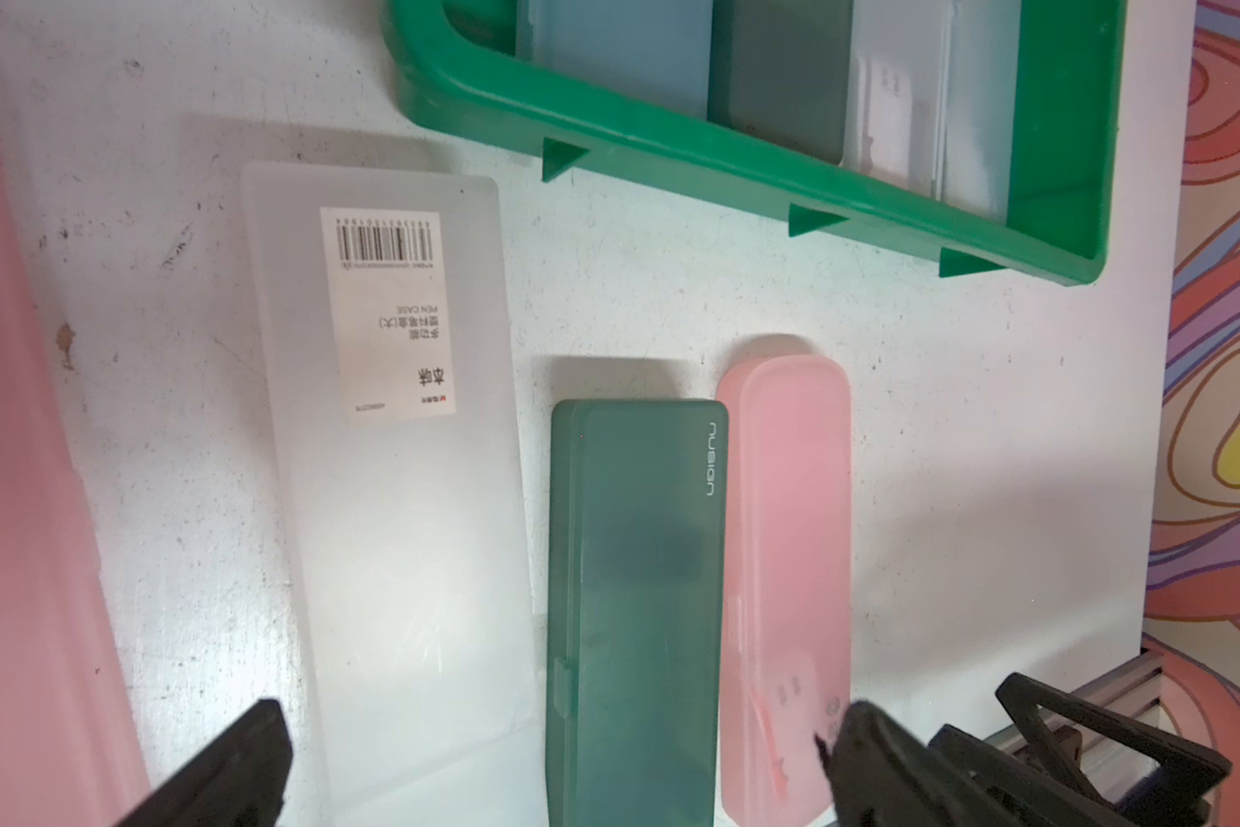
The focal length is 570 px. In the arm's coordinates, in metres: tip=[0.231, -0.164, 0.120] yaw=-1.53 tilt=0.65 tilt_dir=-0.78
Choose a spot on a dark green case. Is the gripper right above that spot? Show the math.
Dark green case: at (637, 455)
Where the gripper would land: (419, 582)
Offset right in the picture ≈ 0.080 m
Offset up in the picture ≈ 0.031 m
Picture right, in the arm's axes = (cos(yaw), sin(yaw)) = (cos(-1.53), sin(-1.53)) = (0.041, -0.999)
Picture up, in the arm's axes = (-sin(yaw), cos(yaw)) = (0.999, 0.041)
Move = offset right * picture right + offset up * picture up = 0.080 * (0.041, -0.999) + 0.031 * (0.999, 0.041) = (0.034, -0.079) m
Goal = tip + move = (0.231, -0.164) + (0.034, -0.079) = (0.265, -0.243) m
Length of the move = sqrt(0.034^2 + (-0.079)^2) = 0.086 m
Lined up (within 0.02 m)? 0.086 >= 0.02, so no
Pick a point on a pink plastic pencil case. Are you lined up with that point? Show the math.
Pink plastic pencil case: at (788, 620)
Where the gripper would land: (419, 582)
Offset right in the picture ≈ 0.177 m
Offset up in the picture ≈ -0.049 m
Picture right, in the arm's axes = (cos(yaw), sin(yaw)) = (cos(-1.53), sin(-1.53)) = (0.041, -0.999)
Picture up, in the arm's axes = (-sin(yaw), cos(yaw)) = (0.999, 0.041)
Move = offset right * picture right + offset up * picture up = 0.177 * (0.041, -0.999) + (-0.049) * (0.999, 0.041) = (-0.042, -0.179) m
Goal = tip + move = (0.231, -0.164) + (-0.042, -0.179) = (0.189, -0.343) m
Length of the move = sqrt((-0.042)^2 + (-0.179)^2) = 0.184 m
Lined up (within 0.02 m)? 0.184 >= 0.02, so no
